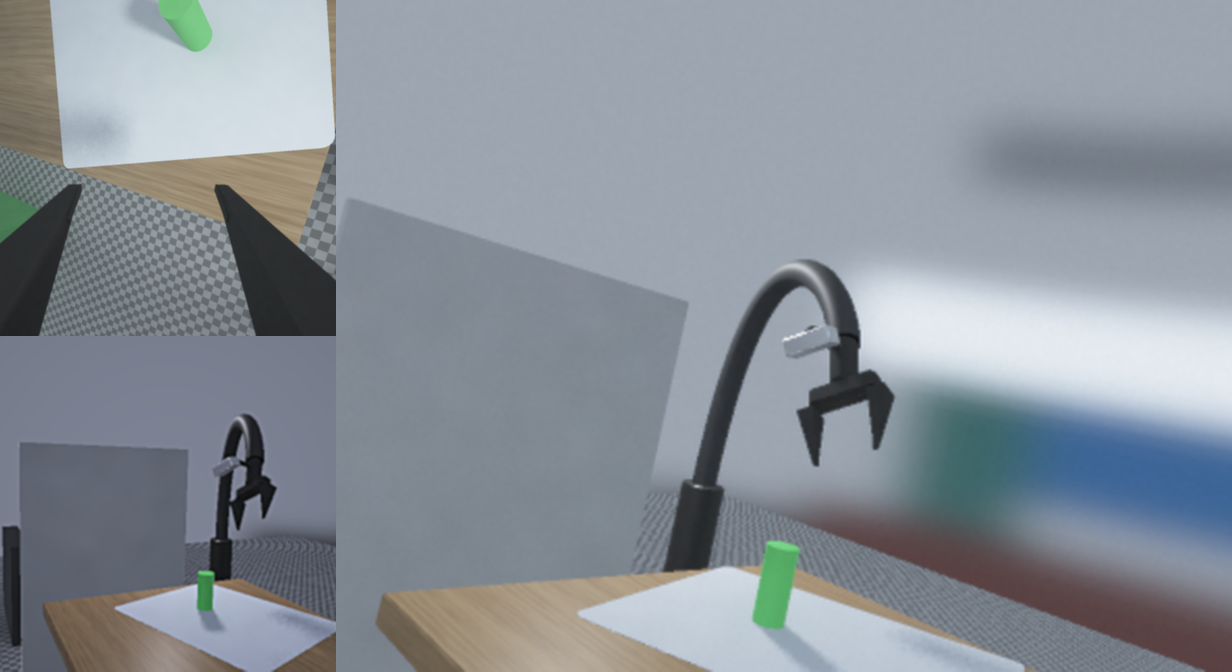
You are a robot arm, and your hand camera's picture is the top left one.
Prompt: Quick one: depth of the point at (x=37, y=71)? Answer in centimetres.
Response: The camera is 41 centimetres from the point at (x=37, y=71).

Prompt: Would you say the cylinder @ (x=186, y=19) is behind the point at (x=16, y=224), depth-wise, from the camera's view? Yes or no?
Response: no

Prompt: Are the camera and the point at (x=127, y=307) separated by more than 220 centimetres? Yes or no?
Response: no

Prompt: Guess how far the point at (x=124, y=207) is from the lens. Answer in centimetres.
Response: The point at (x=124, y=207) sits about 140 centimetres away.

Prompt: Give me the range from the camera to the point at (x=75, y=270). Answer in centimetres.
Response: Close to 158 centimetres.

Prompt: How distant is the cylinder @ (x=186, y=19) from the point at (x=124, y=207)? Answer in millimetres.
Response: They're about 1256 millimetres apart.

